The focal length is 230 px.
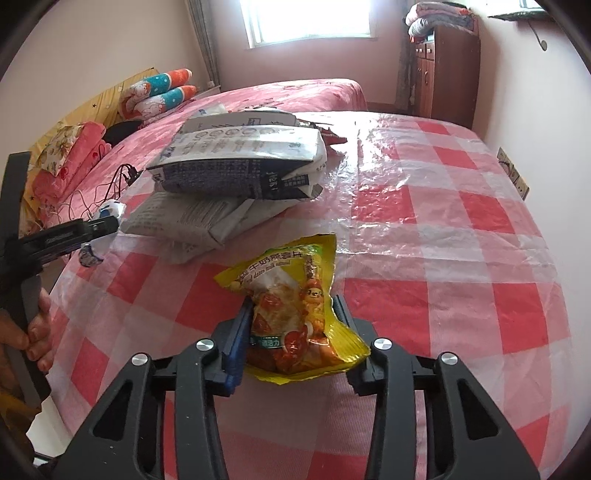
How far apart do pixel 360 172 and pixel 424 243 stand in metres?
0.111

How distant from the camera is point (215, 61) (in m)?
2.046

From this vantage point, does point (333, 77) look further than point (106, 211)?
Yes

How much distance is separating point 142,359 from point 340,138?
29.0 centimetres

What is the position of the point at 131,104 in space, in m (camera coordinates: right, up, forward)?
(-1.483, 1.249, 1.323)

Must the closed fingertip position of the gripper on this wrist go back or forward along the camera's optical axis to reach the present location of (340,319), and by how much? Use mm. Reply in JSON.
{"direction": "back", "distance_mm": 34}

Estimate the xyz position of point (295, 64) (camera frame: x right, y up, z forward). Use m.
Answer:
(-0.030, 2.023, 1.964)

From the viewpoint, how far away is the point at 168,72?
1.416 meters

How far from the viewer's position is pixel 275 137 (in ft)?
0.498

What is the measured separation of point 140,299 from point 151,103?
207.3 cm

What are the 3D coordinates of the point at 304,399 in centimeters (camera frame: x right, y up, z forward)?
(0.4, -8.3, 10.2)

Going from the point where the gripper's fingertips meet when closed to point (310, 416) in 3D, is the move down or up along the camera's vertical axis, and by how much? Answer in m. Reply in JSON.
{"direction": "down", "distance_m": 0.054}

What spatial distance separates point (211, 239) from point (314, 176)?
80 mm

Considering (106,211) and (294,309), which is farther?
(106,211)

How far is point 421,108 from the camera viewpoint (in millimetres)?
1371

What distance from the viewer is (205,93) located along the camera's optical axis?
1987mm

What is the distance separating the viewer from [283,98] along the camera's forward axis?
90.4 cm

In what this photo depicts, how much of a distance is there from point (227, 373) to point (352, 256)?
118 millimetres

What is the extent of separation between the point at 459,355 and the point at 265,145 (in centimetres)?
18.3

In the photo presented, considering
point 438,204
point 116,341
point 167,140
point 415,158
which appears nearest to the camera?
point 116,341

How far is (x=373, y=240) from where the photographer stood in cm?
16.6

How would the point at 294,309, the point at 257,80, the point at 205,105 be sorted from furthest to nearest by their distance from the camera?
the point at 257,80
the point at 205,105
the point at 294,309

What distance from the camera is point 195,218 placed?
0.149 m

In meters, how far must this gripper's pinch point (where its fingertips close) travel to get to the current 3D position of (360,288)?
0.042

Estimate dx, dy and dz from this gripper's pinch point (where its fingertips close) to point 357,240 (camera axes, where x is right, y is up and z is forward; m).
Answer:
(0.044, 0.040, 0.040)

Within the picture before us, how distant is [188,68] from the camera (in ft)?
6.509

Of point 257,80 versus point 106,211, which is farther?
point 257,80
